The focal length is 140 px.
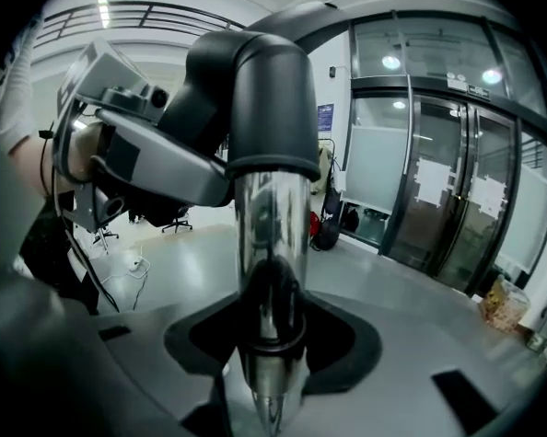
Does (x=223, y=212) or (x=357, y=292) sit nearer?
(x=357, y=292)

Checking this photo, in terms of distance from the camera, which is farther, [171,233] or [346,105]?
[171,233]

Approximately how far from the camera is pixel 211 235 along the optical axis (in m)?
2.05

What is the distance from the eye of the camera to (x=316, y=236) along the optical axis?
203.4cm

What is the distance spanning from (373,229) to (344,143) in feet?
4.85

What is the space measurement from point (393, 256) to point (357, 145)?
184.2 centimetres

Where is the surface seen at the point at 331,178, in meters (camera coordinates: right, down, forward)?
(0.802, -0.567, 1.822)

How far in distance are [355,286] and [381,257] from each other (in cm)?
100.7

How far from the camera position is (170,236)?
2.00 meters

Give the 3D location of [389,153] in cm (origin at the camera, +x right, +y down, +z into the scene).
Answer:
(169.9, -96.8, 159.5)

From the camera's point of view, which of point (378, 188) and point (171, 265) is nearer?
point (171, 265)

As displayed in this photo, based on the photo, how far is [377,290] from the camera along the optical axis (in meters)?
1.19

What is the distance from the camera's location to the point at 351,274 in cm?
144.7

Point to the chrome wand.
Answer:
(267,236)

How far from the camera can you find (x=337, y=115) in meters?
1.73

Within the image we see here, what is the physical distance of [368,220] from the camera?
2029mm

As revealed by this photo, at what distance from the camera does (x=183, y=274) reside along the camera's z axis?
47.50 inches

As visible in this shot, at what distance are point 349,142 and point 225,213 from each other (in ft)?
10.97
